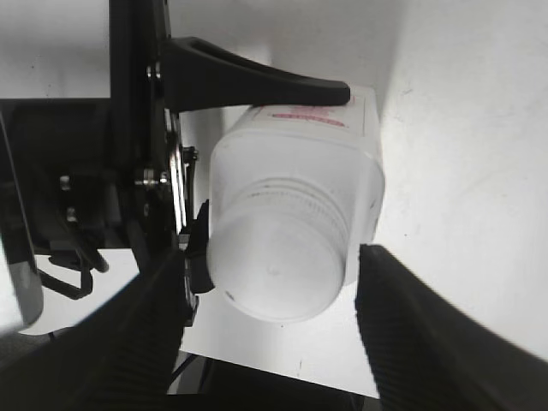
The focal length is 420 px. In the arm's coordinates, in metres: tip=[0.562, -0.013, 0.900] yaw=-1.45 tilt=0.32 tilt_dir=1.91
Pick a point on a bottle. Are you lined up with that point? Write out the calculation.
Bottle: at (297, 177)
Going straight down, the gripper lands at: (271, 278)
Error right in the picture ≈ 0.001 m
Error up in the picture ≈ 0.022 m
Picture right, in the arm's axes = (cos(yaw), sin(yaw)) = (cos(-1.45), sin(-1.45)) = (0.121, -0.993)
Picture up, in the arm's axes = (-sin(yaw), cos(yaw)) = (0.993, 0.121)
Move = error right · picture right + error up · picture up = 0.001 · (0.121, -0.993) + 0.022 · (0.993, 0.121) = (0.022, 0.002) m
Goal = tip + move = (0.562, -0.013) + (0.022, 0.002) = (0.584, -0.011) m
Distance to move = √(0.022² + 0.002²) = 0.022 m
Lined up (within 0.02 m)? 0.022 ≥ 0.02, so no
